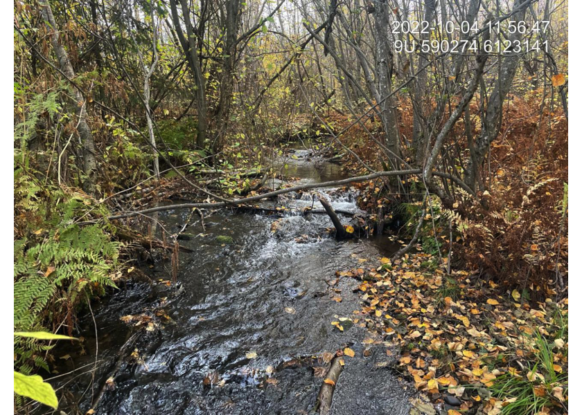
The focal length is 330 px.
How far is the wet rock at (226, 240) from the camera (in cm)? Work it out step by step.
Edges: (216, 238), (233, 240)
Physical size: about 35.5 cm
Size in the image = sqrt((233 - 216)^2 + (240 - 238)^2) = 17 px
Distance from the camera = focal length * physical size / size in the image = 330 * 35.5 / 17 = 689.1 cm
